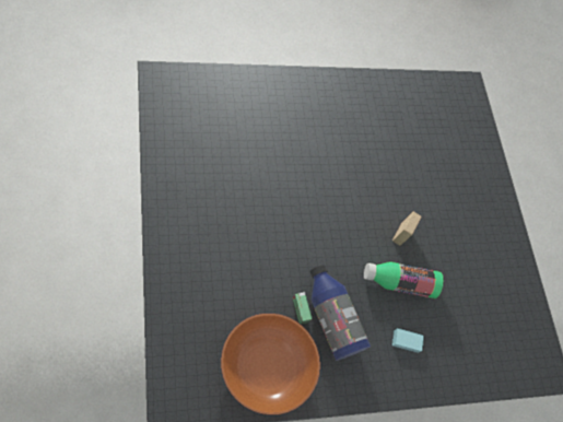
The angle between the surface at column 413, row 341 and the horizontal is 1 deg.
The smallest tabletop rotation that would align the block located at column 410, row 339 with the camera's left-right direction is 12 deg.
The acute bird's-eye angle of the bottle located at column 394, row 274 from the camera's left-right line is 8 deg.
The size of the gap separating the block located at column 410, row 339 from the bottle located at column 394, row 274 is 7.1 cm.
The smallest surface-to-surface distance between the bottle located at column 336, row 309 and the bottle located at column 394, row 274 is 5.3 cm.
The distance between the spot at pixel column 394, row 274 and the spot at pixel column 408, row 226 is 10.1 cm.
